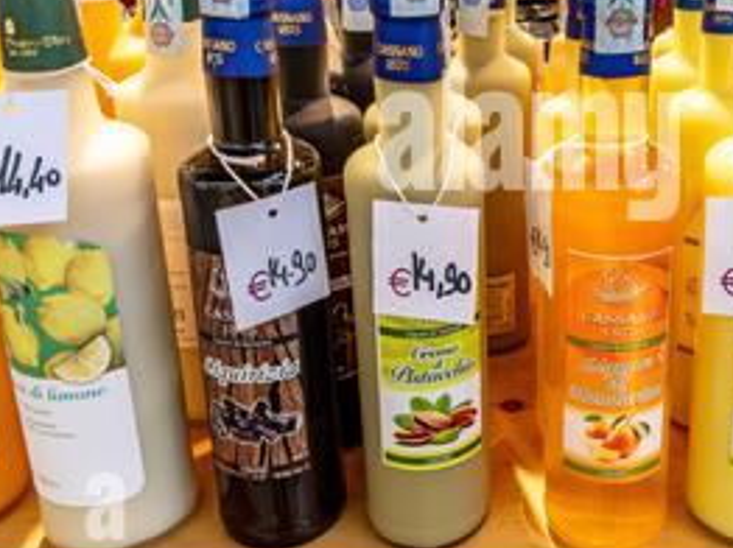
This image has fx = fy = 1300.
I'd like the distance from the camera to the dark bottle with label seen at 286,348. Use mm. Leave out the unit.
610
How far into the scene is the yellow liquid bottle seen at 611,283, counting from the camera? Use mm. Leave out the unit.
605
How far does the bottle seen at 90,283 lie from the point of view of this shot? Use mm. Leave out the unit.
594
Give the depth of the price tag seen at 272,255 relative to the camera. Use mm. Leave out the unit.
595
